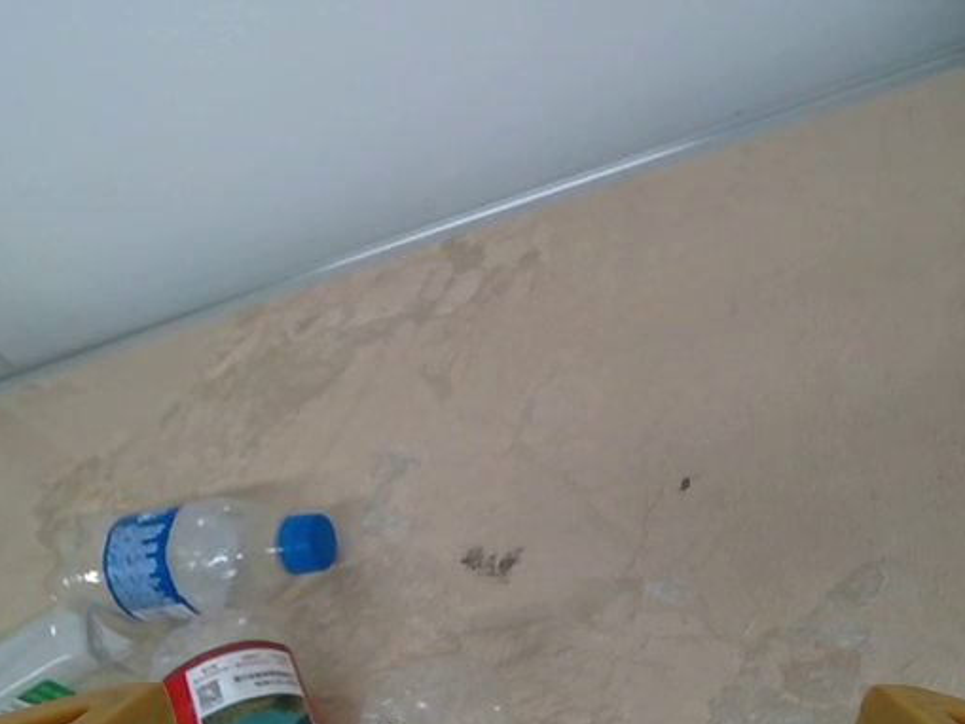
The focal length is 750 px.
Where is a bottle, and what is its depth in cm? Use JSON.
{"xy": [177, 563], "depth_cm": 37.1}
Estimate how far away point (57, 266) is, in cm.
66.5
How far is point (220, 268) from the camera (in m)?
0.669
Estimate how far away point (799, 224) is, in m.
0.424
